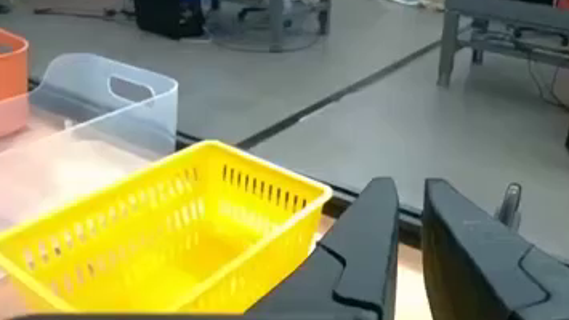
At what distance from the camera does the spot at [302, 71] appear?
2822 millimetres

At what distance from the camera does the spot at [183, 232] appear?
359 millimetres

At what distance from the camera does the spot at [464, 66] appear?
2932 millimetres

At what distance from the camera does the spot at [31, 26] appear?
3375 millimetres

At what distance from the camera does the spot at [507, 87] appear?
2658 millimetres

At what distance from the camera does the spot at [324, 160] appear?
2024 millimetres

